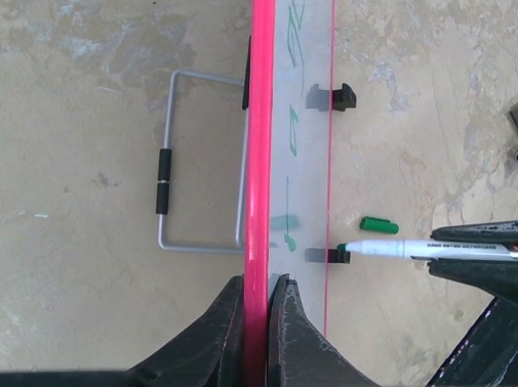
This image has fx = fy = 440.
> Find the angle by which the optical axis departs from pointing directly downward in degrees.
19 deg
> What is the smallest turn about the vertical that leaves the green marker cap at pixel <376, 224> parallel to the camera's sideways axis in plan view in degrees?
7 deg
